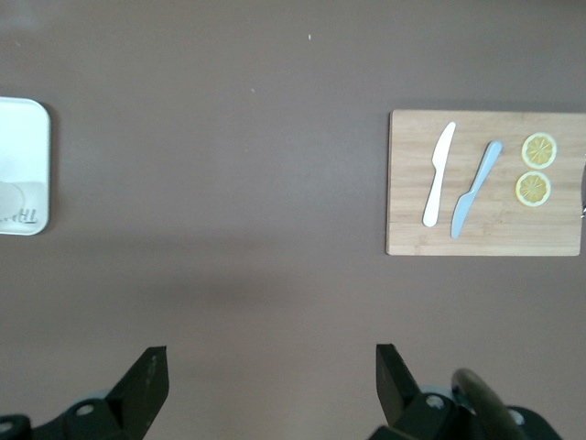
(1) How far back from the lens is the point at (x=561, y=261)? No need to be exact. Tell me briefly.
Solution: 61 centimeters or so.
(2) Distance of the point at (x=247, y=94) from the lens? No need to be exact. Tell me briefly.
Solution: Depth: 58 centimeters.
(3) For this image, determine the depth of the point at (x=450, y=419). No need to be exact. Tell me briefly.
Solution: It's about 10 centimeters away.
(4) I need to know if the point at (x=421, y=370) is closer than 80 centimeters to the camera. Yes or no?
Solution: yes
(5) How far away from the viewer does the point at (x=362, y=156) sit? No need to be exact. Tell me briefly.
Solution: Roughly 59 centimeters from the viewpoint.
